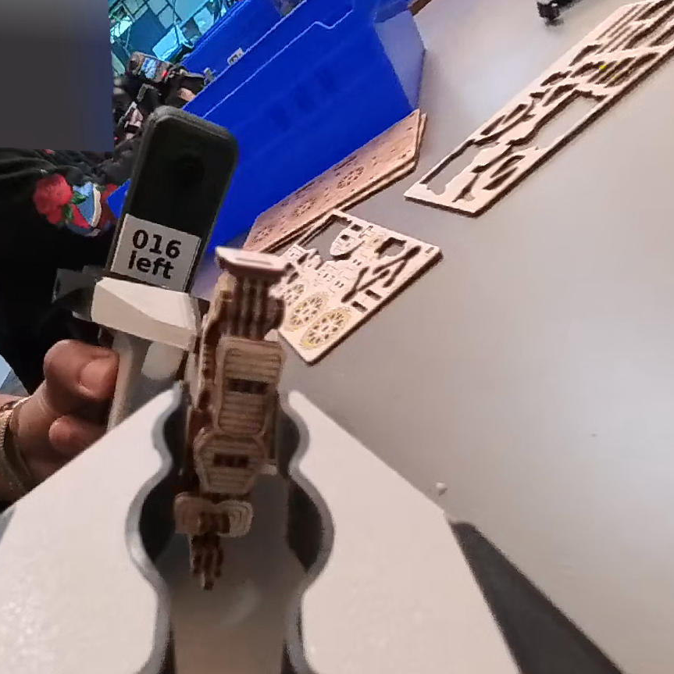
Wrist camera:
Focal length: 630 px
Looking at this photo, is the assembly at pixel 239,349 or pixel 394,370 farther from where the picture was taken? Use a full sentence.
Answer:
Depth comparison of the assembly at pixel 239,349 and pixel 394,370: the farther is pixel 394,370.
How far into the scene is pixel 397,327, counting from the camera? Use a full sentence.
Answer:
Along the camera's viewing axis, pixel 397,327 is 329 millimetres out.
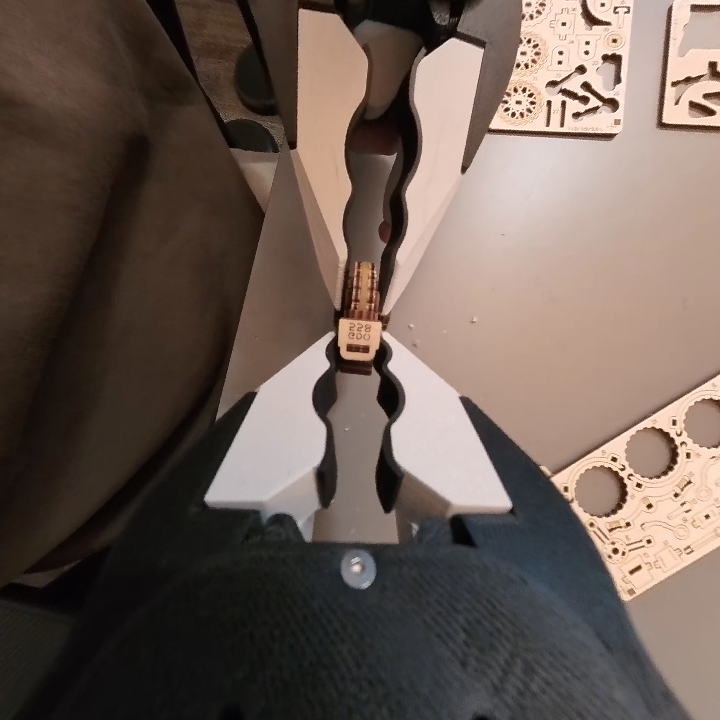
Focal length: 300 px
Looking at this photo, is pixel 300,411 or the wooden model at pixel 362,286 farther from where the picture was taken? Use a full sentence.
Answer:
Depth comparison of pixel 300,411 and the wooden model at pixel 362,286: the farther is the wooden model at pixel 362,286.
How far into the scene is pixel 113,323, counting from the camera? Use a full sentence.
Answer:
Along the camera's viewing axis, pixel 113,323 is 179 millimetres out.
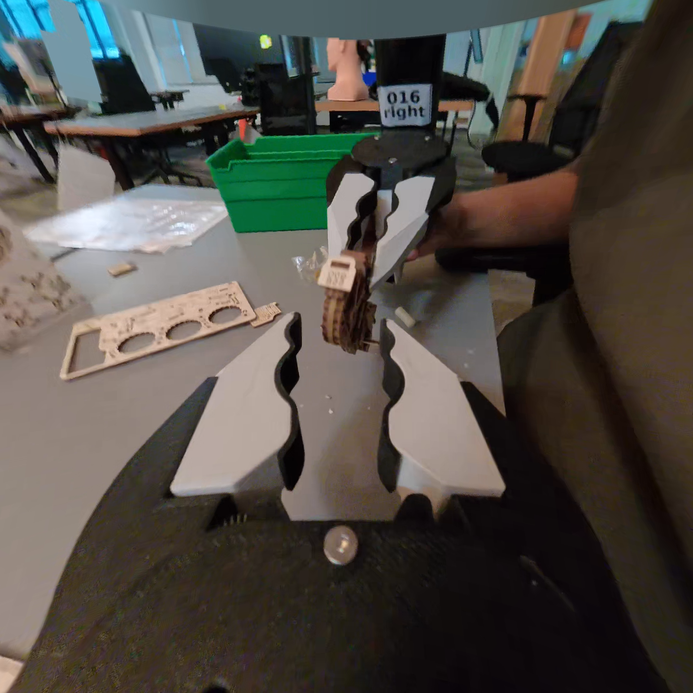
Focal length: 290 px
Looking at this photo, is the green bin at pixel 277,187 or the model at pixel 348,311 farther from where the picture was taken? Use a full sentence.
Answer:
Depth comparison of the green bin at pixel 277,187 and the model at pixel 348,311: the farther is the green bin.
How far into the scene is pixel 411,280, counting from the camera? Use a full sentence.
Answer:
Along the camera's viewing axis, pixel 411,280 is 357 millimetres out.
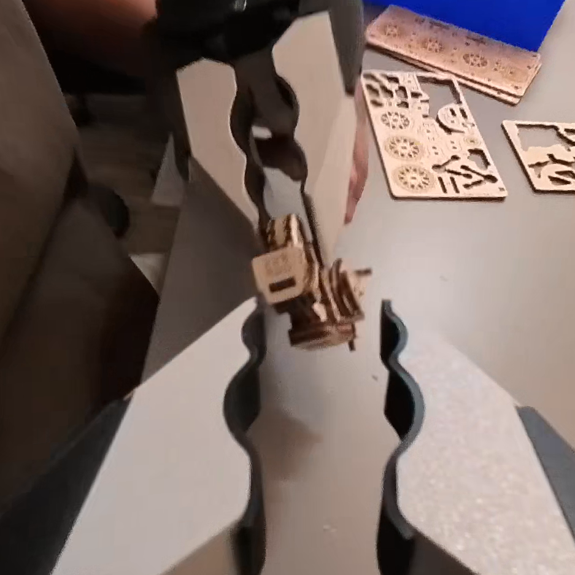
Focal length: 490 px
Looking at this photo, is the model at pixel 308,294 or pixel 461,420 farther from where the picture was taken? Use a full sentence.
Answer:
Depth comparison of the model at pixel 308,294 and pixel 461,420: the farther is the model at pixel 308,294.
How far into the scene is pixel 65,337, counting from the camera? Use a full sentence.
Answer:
Along the camera's viewing axis, pixel 65,337 is 256 millimetres out.
